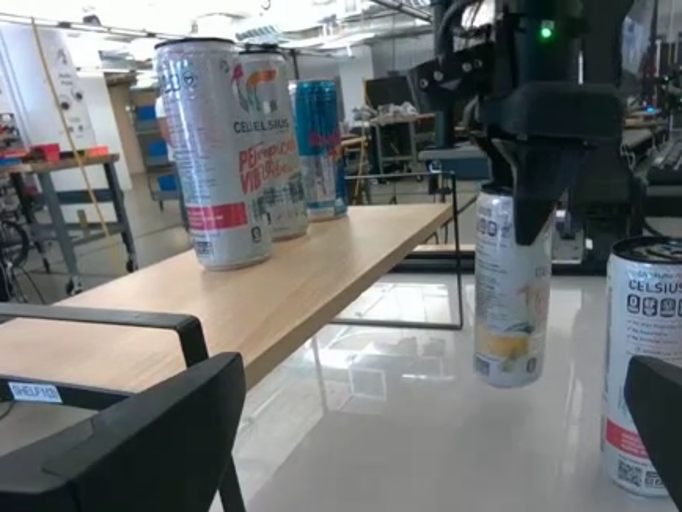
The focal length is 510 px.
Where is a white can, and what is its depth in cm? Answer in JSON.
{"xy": [214, 134], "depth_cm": 34.2}
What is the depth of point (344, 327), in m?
0.666
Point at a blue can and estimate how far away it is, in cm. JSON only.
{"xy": [315, 93], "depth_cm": 48.0}
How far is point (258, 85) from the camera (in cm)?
38.8
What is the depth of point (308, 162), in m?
0.499
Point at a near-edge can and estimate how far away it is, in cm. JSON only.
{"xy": [509, 264], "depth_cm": 36.5}
